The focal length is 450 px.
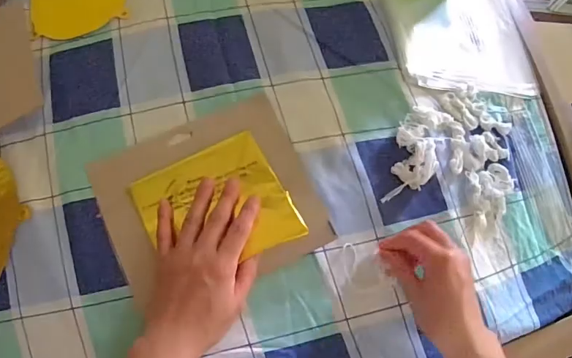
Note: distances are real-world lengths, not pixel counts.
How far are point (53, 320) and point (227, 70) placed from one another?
29.9 cm

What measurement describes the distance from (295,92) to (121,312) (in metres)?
0.274

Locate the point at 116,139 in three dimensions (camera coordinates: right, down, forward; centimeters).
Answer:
(-16.5, -4.1, 41.7)

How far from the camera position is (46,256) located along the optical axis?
1.214ft

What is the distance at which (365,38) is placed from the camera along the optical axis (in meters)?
0.493

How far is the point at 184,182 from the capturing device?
0.409m

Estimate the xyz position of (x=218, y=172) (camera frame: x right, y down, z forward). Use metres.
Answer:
(-0.062, -0.006, 0.413)

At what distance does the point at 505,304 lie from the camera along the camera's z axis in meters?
0.418

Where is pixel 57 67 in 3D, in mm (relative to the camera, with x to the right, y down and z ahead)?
(-243, -126, 432)

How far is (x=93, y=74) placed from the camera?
0.434 m

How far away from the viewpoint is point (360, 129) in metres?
0.458

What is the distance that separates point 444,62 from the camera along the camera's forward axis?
19.74 inches

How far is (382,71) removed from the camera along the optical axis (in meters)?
0.480

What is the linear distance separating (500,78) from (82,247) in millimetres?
521

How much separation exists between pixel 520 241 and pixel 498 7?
0.340m

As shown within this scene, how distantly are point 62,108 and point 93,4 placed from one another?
13.3 cm

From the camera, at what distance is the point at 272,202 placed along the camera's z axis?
0.415 m
